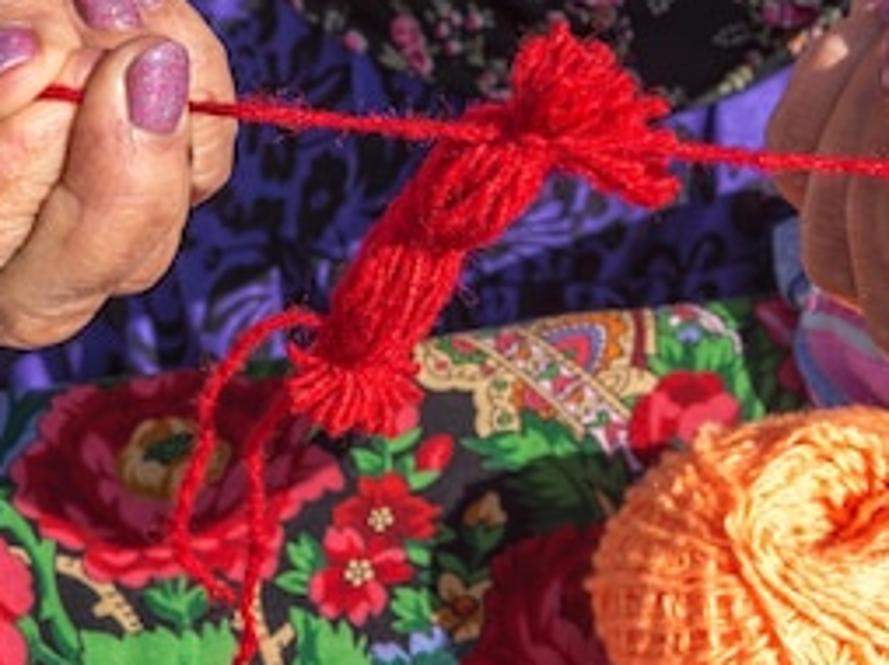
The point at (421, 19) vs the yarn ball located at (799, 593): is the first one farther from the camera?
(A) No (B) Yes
B

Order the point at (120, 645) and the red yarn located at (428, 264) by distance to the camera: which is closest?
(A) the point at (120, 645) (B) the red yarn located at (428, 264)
B

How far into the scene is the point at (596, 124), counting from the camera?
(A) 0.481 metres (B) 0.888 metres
A

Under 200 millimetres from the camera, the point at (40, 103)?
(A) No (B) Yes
A

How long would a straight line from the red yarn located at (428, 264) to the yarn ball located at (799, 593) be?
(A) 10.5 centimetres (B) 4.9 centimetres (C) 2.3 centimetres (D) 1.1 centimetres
A

